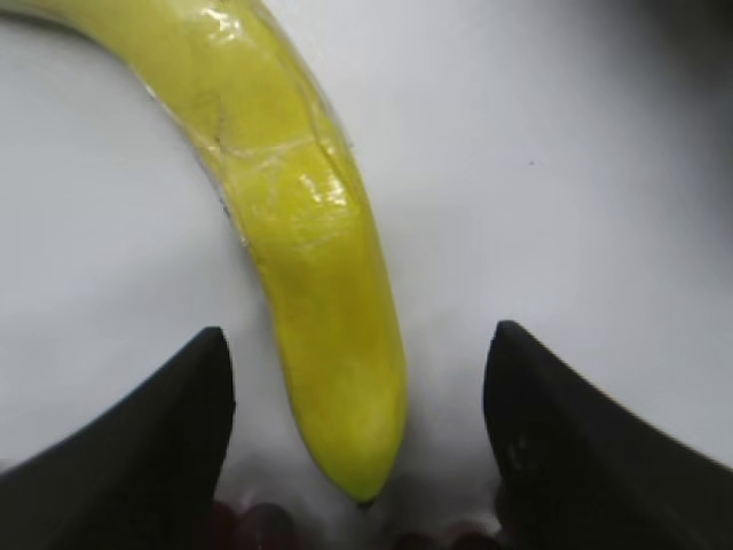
From the fingertips, the distance to the banana comes to 77 millimetres.
